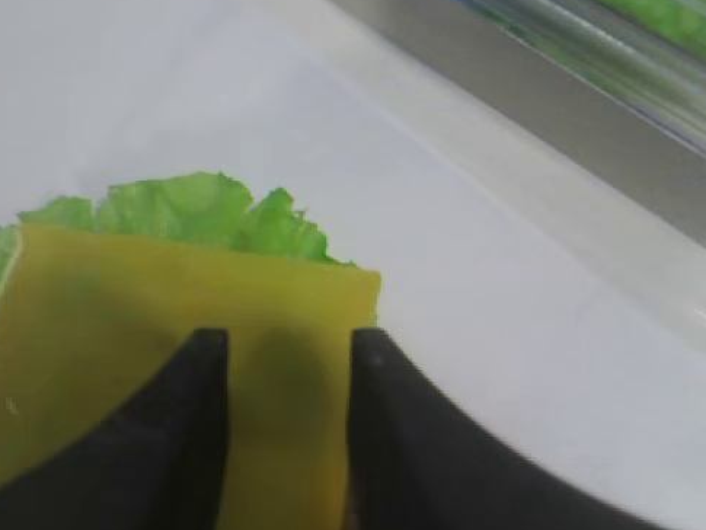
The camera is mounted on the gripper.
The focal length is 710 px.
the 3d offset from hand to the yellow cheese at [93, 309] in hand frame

left by 0.034 m, up by 0.010 m and forward by 0.008 m

